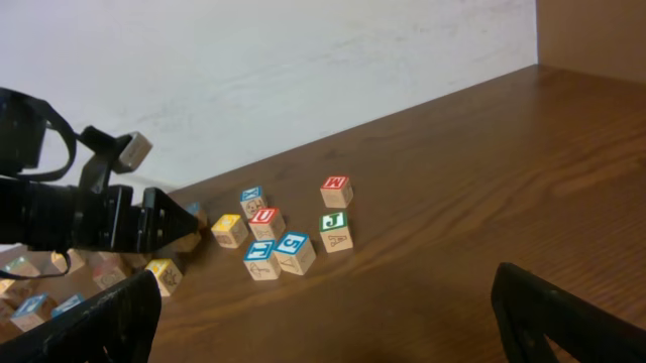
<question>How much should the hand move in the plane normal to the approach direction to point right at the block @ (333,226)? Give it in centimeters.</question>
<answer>Right by 1.3cm, down by 11.7cm.</answer>
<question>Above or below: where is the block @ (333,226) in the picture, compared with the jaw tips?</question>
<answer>Above.</answer>
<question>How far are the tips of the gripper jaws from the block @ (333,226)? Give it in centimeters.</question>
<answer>25.2cm.</answer>
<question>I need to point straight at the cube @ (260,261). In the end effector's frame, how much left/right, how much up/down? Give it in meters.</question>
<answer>Left by 0.062m, down by 0.144m.</answer>
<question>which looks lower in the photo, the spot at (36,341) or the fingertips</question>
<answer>The spot at (36,341).</answer>
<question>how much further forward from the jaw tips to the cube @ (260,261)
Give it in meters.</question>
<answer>0.198m.</answer>
